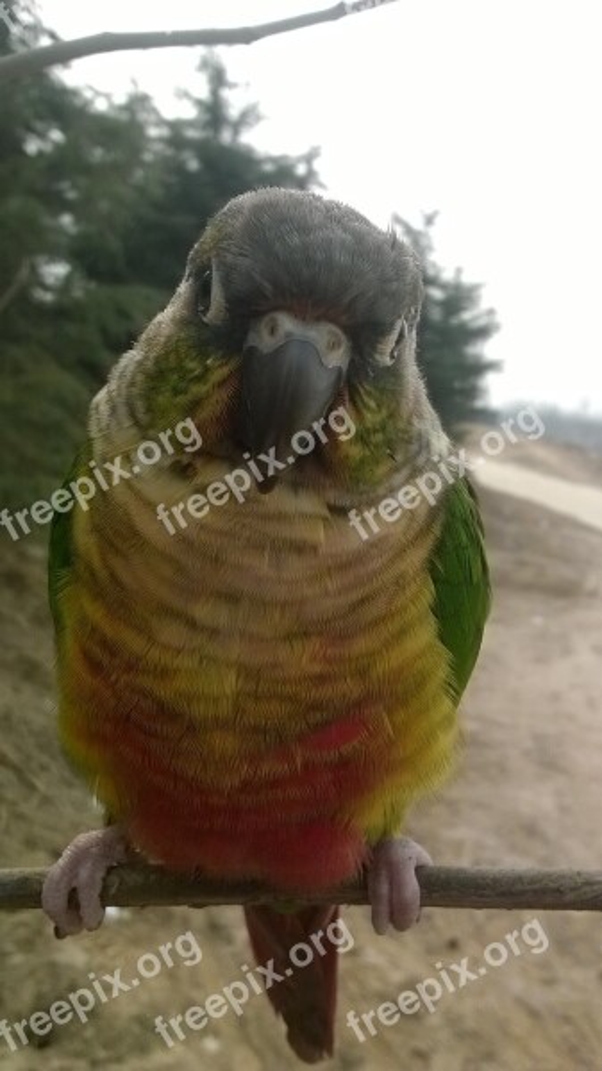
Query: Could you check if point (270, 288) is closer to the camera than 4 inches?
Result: no
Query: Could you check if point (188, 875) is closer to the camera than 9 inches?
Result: no
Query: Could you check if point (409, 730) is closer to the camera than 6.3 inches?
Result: no
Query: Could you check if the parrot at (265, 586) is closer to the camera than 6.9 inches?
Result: no
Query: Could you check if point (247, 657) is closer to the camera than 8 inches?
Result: no
